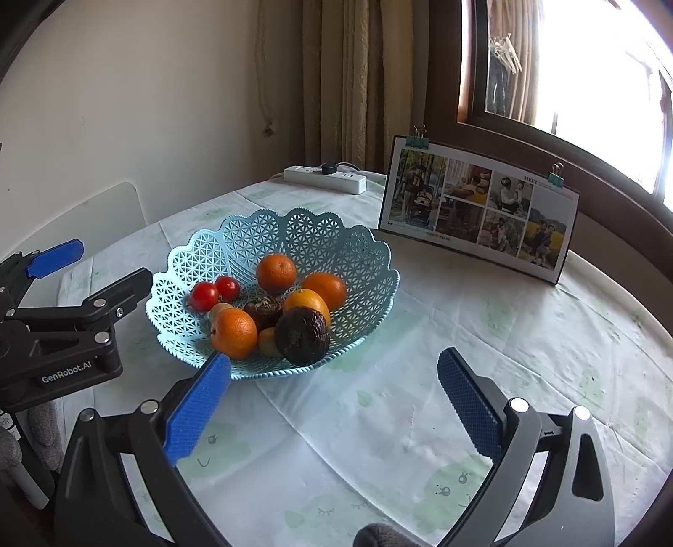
more distant: the spot at (x=397, y=432) or the spot at (x=263, y=128): The spot at (x=263, y=128).
est. distance the spot at (x=397, y=432) to the spot at (x=275, y=288): 16.7 cm.
camera depth of the spot at (x=275, y=288): 24.4 cm.
depth order the spot at (x=176, y=97) vs the spot at (x=392, y=443) - farther: The spot at (x=176, y=97).
estimated 3D distance, the spot at (x=263, y=128) to the spot at (x=164, y=381): 82.7 cm.
farther from viewpoint the spot at (x=504, y=250) vs the spot at (x=164, y=381): The spot at (x=504, y=250).
range the spot at (x=504, y=250) to the spot at (x=392, y=443): 29.6 cm.
